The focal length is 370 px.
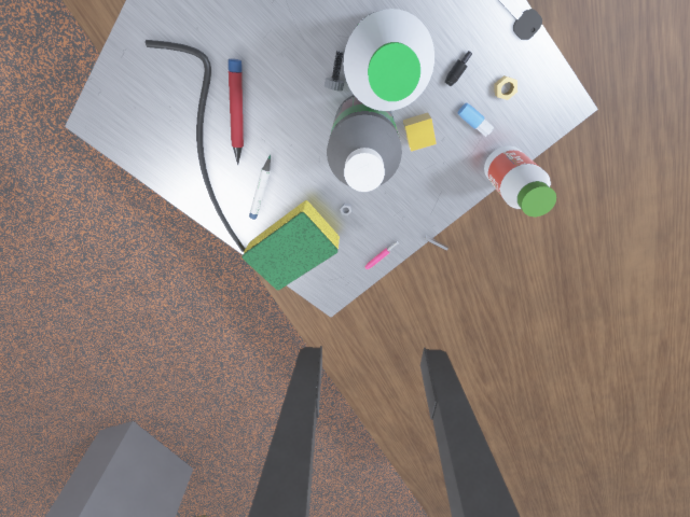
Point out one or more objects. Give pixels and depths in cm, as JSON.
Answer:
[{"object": "bolt", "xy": [335, 74], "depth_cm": 36.1}, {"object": "cube", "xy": [419, 131], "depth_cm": 37.4}, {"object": "plug", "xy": [457, 70], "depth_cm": 35.5}, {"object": "nut", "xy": [345, 206], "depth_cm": 44.5}, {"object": "bottle", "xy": [363, 145], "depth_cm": 28.2}]

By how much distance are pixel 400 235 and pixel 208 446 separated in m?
2.075

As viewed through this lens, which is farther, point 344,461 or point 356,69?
point 344,461

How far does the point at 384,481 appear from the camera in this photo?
7.150 feet

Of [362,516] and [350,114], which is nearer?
[350,114]

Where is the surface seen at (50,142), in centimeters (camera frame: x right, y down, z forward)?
(-90.0, -35.4, 112.0)

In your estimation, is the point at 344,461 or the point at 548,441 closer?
the point at 548,441

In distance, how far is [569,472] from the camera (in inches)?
30.29

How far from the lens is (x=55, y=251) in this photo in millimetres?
1345

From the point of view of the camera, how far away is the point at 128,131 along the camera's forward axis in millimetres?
412

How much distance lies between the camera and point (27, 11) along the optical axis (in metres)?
0.933

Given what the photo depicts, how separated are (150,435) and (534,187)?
2303mm

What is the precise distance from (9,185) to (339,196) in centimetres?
134.4

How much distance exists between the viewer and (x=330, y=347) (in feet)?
1.940

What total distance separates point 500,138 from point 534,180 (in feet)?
0.280

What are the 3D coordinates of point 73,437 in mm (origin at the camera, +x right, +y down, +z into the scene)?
(-1513, 1001, 2048)

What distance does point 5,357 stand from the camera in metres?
1.687

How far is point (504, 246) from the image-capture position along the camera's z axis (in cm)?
47.5
